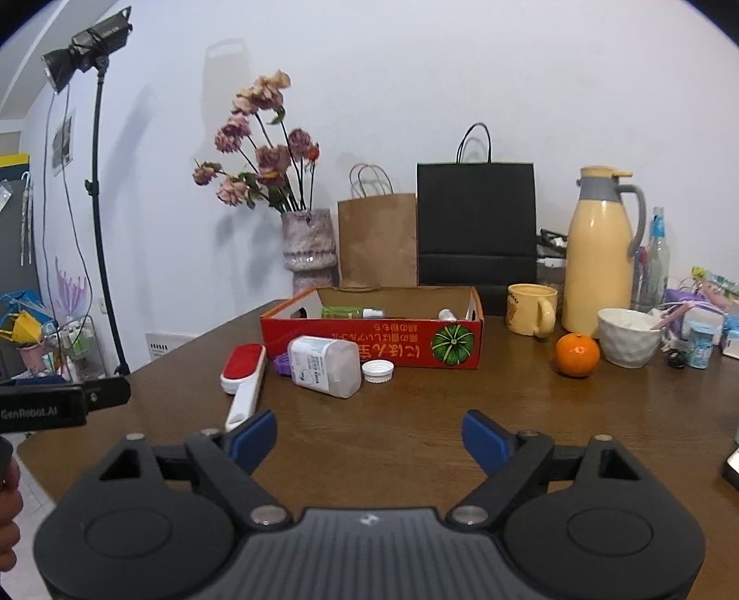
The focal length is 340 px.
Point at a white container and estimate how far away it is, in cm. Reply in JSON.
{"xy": [323, 360], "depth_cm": 39.4}
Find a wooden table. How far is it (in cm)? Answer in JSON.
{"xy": [601, 415], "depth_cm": 31.6}
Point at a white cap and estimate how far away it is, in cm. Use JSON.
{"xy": [378, 371], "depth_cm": 44.3}
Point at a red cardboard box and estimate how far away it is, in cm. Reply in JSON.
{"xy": [369, 341], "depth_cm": 48.0}
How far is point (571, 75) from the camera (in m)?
0.548
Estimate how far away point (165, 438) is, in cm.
32.9
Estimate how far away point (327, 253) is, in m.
0.814
